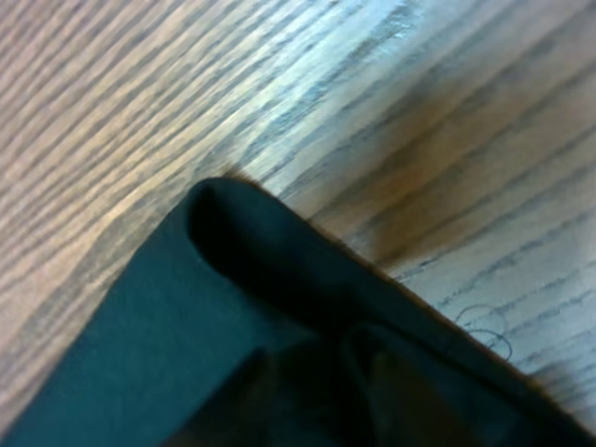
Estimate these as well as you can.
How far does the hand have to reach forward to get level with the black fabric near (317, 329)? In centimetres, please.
2.4
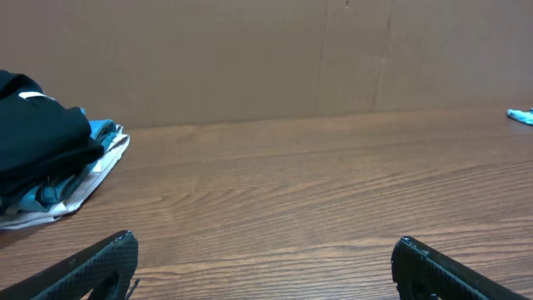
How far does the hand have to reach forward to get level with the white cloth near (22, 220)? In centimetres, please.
18.7
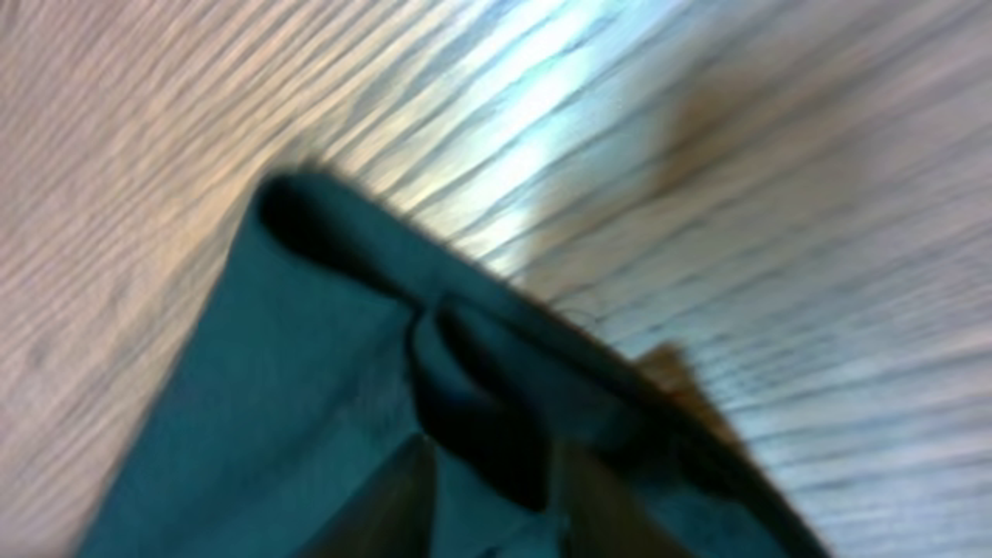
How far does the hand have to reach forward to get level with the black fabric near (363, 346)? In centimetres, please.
5.6
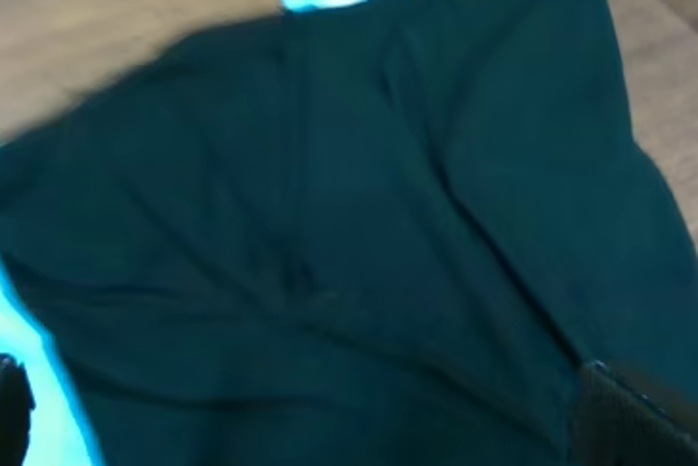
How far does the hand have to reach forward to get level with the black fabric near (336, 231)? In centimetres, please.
12.7
